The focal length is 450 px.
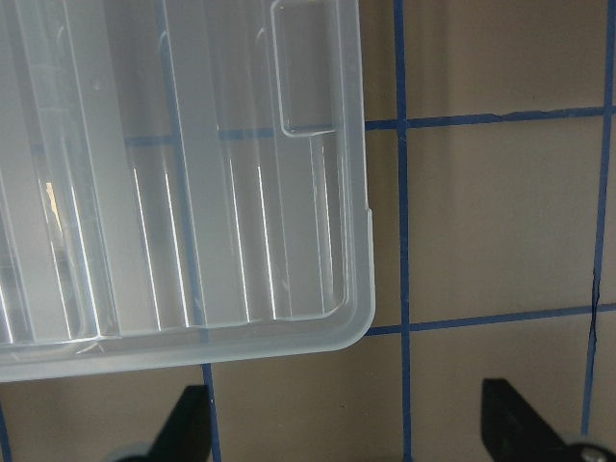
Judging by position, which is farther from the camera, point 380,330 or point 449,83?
point 380,330

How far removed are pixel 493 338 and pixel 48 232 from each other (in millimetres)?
525

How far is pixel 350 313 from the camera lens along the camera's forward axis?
335 mm

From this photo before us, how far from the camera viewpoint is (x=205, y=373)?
53.4cm

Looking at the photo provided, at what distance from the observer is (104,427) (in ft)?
1.760

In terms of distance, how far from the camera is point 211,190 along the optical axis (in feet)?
1.605

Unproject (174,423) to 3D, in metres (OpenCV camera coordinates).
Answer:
(-0.036, 0.052, 0.120)

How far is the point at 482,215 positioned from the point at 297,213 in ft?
0.705

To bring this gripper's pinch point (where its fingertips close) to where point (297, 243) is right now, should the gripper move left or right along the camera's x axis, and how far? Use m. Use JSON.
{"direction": "left", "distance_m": 0.026}

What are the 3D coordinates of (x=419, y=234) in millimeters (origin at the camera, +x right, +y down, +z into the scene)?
(126, 4, 519)

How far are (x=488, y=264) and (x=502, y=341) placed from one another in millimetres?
104

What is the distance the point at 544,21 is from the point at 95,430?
2.276 feet

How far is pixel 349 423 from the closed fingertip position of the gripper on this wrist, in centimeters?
44.3

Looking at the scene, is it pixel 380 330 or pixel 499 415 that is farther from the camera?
pixel 380 330

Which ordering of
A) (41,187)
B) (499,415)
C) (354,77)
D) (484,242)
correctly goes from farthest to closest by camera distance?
1. (484,242)
2. (41,187)
3. (354,77)
4. (499,415)

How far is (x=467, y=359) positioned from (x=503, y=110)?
30.1 cm

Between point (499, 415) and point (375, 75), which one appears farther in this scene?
point (375, 75)

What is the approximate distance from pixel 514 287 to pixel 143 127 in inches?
18.22

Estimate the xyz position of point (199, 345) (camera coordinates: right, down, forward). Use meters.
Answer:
(-0.086, 0.089, 0.348)

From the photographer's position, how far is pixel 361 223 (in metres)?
0.303

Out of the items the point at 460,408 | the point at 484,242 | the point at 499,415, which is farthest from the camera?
the point at 460,408

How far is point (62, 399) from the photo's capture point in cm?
52.5

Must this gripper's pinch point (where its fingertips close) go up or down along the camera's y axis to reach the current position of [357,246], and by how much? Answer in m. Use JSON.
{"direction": "up", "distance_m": 0.047}

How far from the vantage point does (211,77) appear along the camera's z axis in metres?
0.466

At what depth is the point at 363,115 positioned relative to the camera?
0.299 m

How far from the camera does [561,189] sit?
52.1 cm

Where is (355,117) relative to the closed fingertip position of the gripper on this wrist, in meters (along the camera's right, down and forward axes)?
(0.019, -0.133, 0.139)
